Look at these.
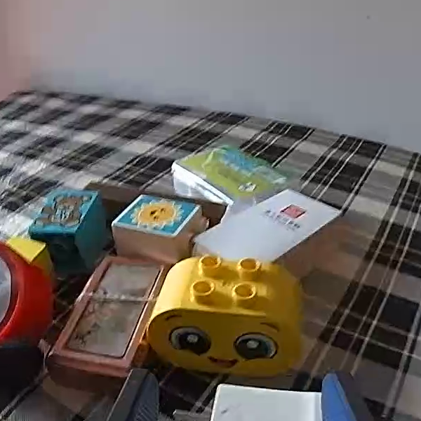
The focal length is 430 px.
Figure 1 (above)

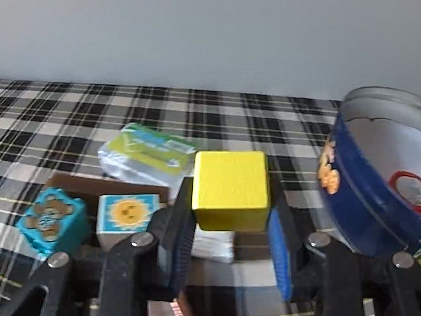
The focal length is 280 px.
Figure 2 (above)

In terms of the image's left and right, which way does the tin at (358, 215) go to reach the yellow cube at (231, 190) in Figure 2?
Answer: left
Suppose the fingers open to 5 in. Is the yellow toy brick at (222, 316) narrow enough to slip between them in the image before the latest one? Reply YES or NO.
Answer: YES
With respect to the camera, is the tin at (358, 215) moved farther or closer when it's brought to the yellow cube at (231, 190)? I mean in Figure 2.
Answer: closer
